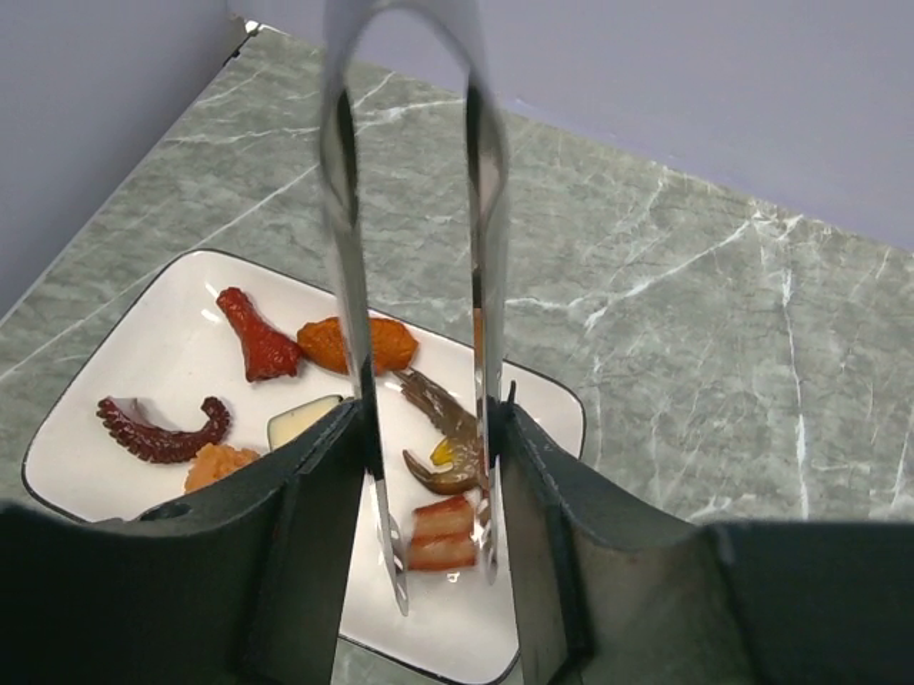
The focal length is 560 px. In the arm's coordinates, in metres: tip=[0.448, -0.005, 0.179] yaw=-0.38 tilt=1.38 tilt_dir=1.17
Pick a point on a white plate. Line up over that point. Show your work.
White plate: pixel (129, 373)
Spot straight below the gripper: (407, 520)
Error right in the picture ≈ -0.149 m
Error up in the picture ≈ 0.068 m
Picture right, in the arm's axes = (cos(yaw), sin(yaw)) = (cos(-0.38), sin(-0.38)) = (0.929, -0.371)
Picture up, in the arm's axes = (-sin(yaw), cos(yaw)) = (0.371, 0.929)
Move = error right × picture right + error up × picture up = -0.149 × (0.929, -0.371) + 0.068 × (0.371, 0.929) = (-0.113, 0.118) m
Target = tip + move = (0.448, -0.005) + (-0.113, 0.118) = (0.335, 0.113) m
Distance to move = √((-0.113)² + 0.118²) = 0.163 m
Lined up before the move (within 0.02 m)? 0.163 ≥ 0.02, so no
